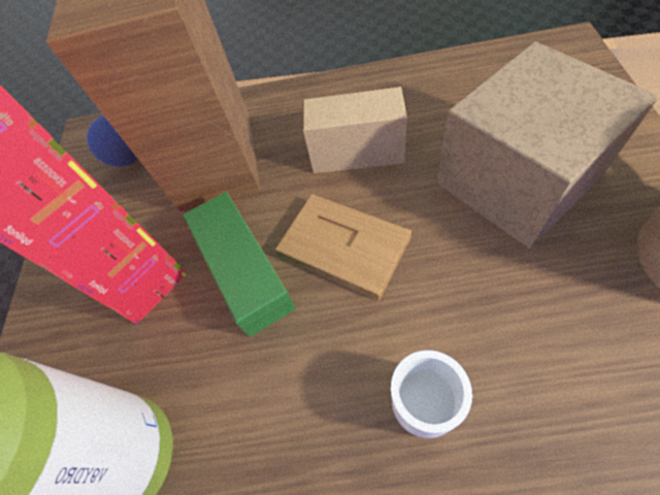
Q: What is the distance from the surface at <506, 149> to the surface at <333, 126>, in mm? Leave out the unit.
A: 106
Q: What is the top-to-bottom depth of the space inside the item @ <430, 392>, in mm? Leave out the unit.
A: 28
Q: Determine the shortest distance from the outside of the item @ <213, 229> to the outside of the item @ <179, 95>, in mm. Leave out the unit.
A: 14
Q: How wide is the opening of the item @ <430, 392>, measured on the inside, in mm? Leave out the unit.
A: 29
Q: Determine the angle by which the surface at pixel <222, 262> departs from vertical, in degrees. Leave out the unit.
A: 90
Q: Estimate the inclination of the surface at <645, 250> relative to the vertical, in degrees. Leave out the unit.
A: 3
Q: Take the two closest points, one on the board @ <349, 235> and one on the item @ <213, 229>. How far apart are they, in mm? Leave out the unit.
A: 8
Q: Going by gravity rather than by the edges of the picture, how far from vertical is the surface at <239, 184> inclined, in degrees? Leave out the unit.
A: 0
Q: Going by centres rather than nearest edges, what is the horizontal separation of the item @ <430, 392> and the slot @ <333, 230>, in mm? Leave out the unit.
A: 115
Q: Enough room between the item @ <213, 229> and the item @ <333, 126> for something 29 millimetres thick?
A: yes
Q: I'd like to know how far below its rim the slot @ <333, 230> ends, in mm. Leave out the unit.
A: 3
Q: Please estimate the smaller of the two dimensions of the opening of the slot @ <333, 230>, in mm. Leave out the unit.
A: 13
